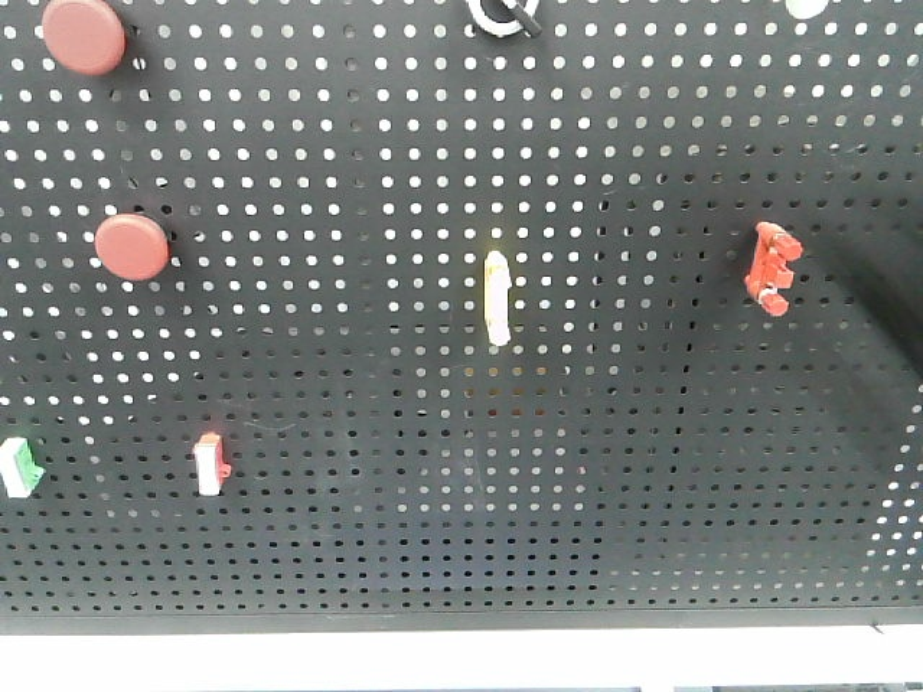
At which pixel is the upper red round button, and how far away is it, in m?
(87, 38), 0.348 m
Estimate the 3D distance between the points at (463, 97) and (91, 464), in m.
0.35
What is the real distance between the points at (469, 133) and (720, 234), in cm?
16.3
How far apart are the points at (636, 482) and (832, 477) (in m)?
0.14
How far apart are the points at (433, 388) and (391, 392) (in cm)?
2.8
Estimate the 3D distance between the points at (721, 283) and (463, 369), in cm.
17.1
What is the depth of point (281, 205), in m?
0.41
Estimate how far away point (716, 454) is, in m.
0.49
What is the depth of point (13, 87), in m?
0.38
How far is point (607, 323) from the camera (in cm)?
44.7
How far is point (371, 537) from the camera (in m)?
0.52
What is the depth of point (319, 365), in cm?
45.7
